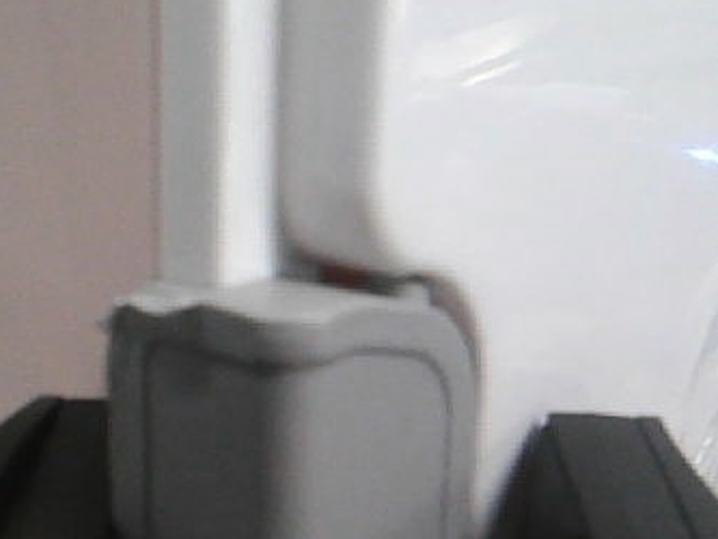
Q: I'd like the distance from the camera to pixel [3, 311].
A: Its depth is about 12.5 cm.
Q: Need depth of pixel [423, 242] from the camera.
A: 10.2 cm, roughly.
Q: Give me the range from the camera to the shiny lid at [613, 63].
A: Approximately 12.3 cm.
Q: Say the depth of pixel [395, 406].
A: It's 9.3 cm away.
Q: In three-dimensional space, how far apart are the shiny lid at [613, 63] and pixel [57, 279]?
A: About 6.7 cm.
